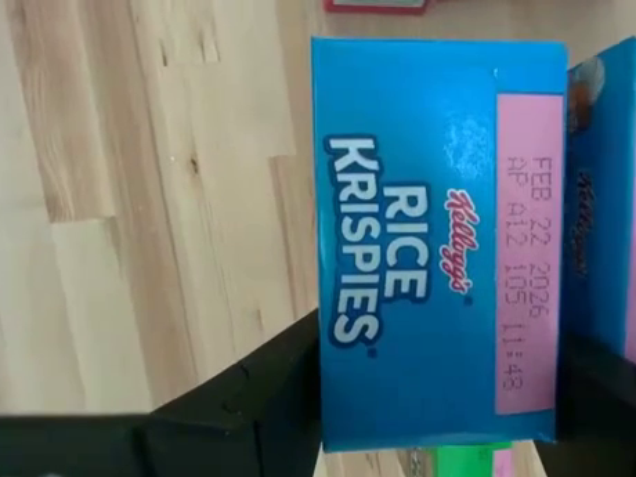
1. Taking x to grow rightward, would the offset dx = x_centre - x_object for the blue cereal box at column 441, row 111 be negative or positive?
negative
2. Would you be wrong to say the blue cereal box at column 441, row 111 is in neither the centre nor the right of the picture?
yes
